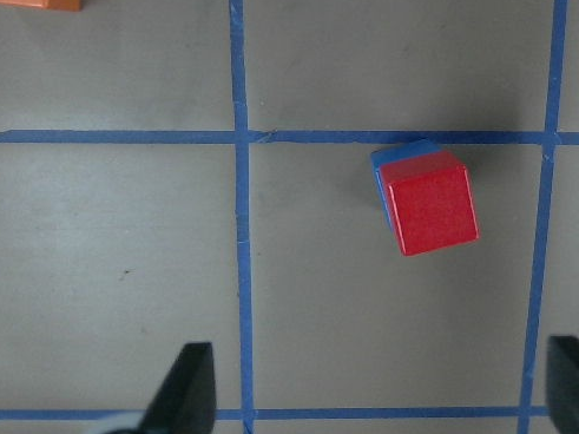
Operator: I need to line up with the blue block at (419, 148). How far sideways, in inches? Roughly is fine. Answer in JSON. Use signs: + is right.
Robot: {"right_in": 2}
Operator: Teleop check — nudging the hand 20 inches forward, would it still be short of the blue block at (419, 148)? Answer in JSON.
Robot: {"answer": false}
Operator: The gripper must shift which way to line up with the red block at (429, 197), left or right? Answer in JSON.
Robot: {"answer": "right"}
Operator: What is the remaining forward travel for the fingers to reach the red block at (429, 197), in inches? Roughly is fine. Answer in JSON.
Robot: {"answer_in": 7}
